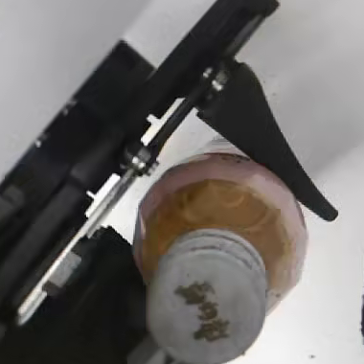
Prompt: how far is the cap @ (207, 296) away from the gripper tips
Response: approximately 0.5 in

